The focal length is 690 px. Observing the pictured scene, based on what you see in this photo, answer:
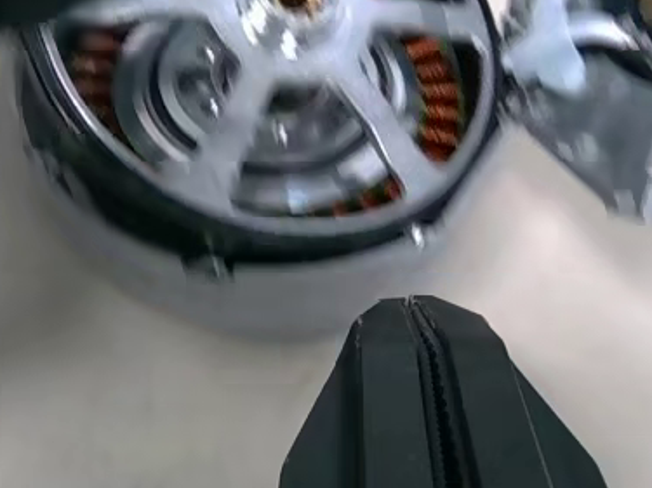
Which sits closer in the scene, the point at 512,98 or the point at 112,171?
the point at 112,171

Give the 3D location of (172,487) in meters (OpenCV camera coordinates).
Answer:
(-0.026, 0.041, 0.116)

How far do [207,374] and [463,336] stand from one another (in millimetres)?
62

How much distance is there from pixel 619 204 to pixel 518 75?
0.107ft

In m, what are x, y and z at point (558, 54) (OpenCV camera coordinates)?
(0.041, -0.033, 0.120)

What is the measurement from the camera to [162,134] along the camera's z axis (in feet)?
0.37

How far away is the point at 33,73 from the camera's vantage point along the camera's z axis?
108 mm

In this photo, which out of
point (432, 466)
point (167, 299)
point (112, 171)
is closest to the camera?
point (432, 466)

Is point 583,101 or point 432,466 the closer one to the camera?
point 432,466

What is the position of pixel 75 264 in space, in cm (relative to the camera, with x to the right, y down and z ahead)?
(-4.9, 0.4, 13.5)

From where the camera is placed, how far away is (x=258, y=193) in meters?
0.12

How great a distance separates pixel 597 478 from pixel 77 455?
0.287 ft

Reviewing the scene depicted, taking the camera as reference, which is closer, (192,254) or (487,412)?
(487,412)

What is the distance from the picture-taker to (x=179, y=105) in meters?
0.12

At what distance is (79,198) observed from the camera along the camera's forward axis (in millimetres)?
109

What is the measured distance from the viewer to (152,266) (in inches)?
4.45

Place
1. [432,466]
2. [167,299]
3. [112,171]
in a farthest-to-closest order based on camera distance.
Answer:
[167,299] > [112,171] > [432,466]

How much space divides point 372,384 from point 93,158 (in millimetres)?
58

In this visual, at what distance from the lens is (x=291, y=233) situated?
104 millimetres

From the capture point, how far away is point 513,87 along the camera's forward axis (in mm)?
127

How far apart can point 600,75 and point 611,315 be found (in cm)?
5.1

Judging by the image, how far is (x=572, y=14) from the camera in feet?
0.39
